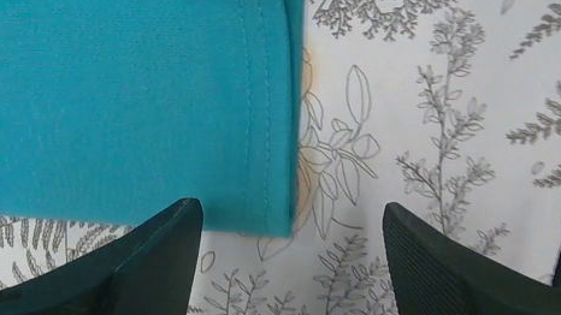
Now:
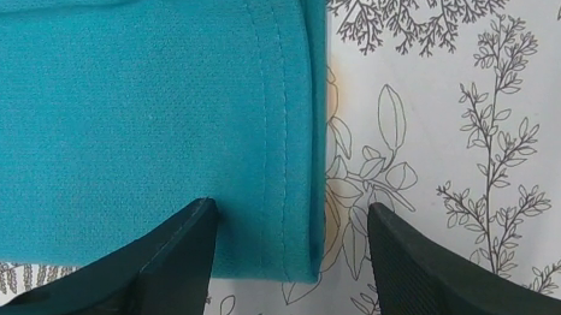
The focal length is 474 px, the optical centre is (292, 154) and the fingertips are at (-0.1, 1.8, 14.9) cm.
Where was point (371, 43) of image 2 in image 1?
[342, 28]
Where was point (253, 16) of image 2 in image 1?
[240, 0]
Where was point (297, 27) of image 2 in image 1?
[279, 12]
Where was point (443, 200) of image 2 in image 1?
[402, 168]
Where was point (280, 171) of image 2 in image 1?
[259, 138]
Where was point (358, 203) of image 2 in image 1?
[327, 170]
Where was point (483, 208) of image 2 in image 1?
[436, 177]
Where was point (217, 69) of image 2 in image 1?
[205, 46]
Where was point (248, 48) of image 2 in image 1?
[235, 29]
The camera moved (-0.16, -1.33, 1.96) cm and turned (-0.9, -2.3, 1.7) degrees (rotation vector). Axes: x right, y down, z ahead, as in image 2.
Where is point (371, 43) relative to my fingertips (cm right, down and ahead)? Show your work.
Same point in image 1: (342, 28)
Lens distortion: small
With the camera's turn undone = (342, 28) rotated by (0.9, 2.3, -1.7) degrees = (358, 18)
Parallax in y = 18 - 43 = -25 px
Pixels from centre = 18 - 154 = -136 px
Depth = (focal length · move down - pixels from centre · move ahead) / parallax = (474 · (-1.33) - (-136) · 1.96) / (-25) = (-630.42 - (-266.56)) / (-25) = -363.86 / (-25) = 14.6 cm
Right of the camera = (x - centre x) · depth / focal length = (371 - 292) · 14.6 / 474 = 2.4 cm
Down from the camera = (y - centre y) · depth / focal length = (43 - 154) · 14.6 / 474 = -3.4 cm
From the fingertips = (right, down, depth) - fingertips = (2.4, -3.4, 14.6) - (-0.1, 1.8, 14.9) = (2.5, -5.2, -0.3) cm
Between the fingers? no
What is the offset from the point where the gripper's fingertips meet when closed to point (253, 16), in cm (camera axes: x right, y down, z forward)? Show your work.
Same point in image 1: (240, 0)
Lens distortion: small
With the camera's turn undone = (240, 0) rotated by (0.9, 2.3, -1.7) degrees = (254, -6)
Parallax in y = -6 - 16 = -22 px
Pixels from centre = -6 - 154 = -160 px
Depth = (focal length · move down - pixels from centre · move ahead) / parallax = (474 · (-1.33) - (-160) · 1.96) / (-22) = (-630.42 - (-313.6)) / (-22) = -316.82 / (-22) = 14.4 cm
Right of the camera = (x - centre x) · depth / focal length = (253 - 292) · 14.4 / 474 = -1.2 cm
Down from the camera = (y - centre y) · depth / focal length = (16 - 154) · 14.4 / 474 = -4.2 cm
From the fingertips = (right, down, depth) - fingertips = (-1.2, -4.2, 14.4) - (-0.1, 1.8, 14.9) = (-1.1, -6.0, -0.5) cm
Between the fingers? no
